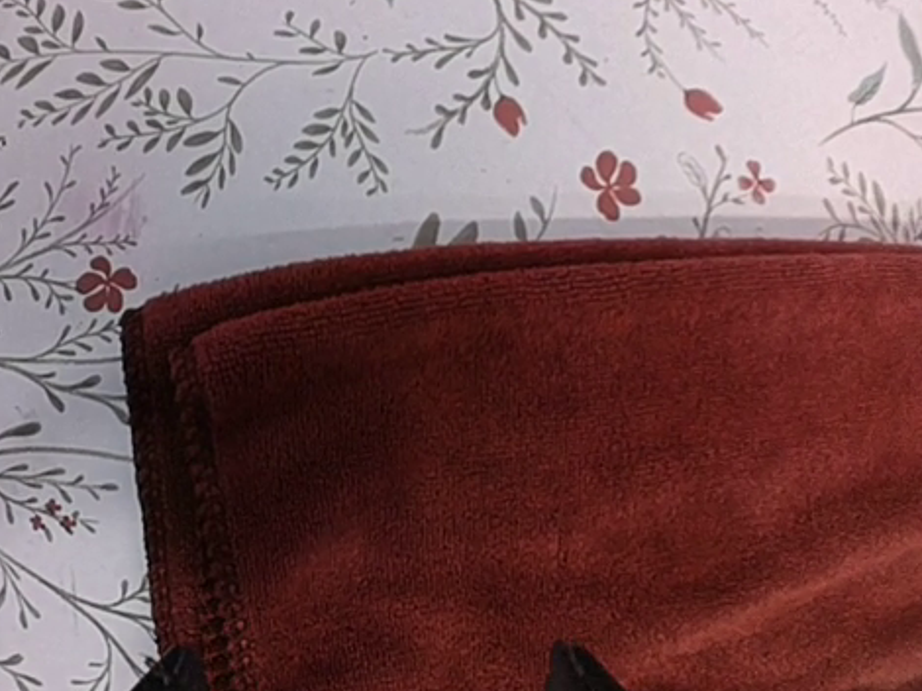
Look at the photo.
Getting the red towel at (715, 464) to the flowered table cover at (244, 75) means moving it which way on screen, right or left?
Left

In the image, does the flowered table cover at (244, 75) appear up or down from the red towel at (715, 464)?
Up

